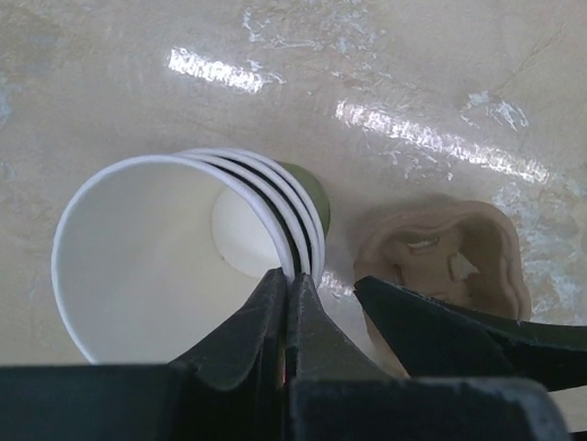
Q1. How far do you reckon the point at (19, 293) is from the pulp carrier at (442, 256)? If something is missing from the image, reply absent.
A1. Looks like 12.0 inches.

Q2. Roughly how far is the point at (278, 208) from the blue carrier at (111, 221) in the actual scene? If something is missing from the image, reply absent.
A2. absent

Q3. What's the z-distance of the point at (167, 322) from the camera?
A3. About 7.3 inches from the camera.

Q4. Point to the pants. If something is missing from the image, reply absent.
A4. absent

